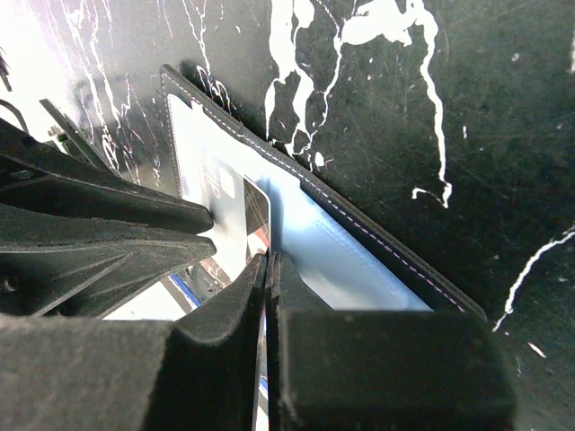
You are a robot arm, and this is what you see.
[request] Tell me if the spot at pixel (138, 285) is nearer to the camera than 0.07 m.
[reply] no
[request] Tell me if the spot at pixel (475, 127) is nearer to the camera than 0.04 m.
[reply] no
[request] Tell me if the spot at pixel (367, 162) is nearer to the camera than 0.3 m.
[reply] yes
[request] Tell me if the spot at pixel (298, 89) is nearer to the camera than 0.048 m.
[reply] no
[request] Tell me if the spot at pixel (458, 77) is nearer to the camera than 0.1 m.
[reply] yes
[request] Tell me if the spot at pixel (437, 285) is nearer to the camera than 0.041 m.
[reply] no
